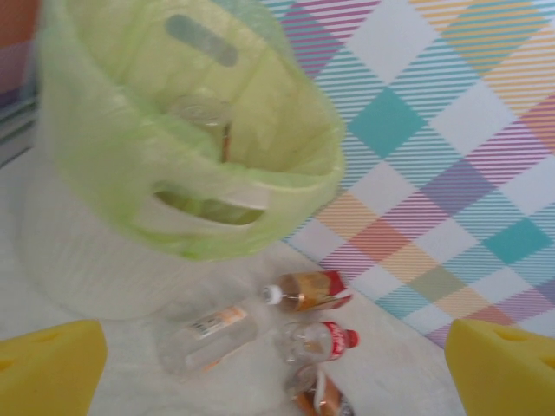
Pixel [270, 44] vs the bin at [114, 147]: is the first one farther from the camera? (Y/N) Y
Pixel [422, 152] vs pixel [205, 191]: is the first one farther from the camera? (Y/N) Y
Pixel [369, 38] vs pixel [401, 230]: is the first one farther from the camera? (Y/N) N
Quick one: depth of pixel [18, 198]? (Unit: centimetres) From the look of it, pixel [18, 198] is 42.2 cm from the camera.
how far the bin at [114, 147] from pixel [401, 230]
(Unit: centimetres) The direct distance between the bin at [114, 147] and pixel [401, 230] works out to 56.9 cm.
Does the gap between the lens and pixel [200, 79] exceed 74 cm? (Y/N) N
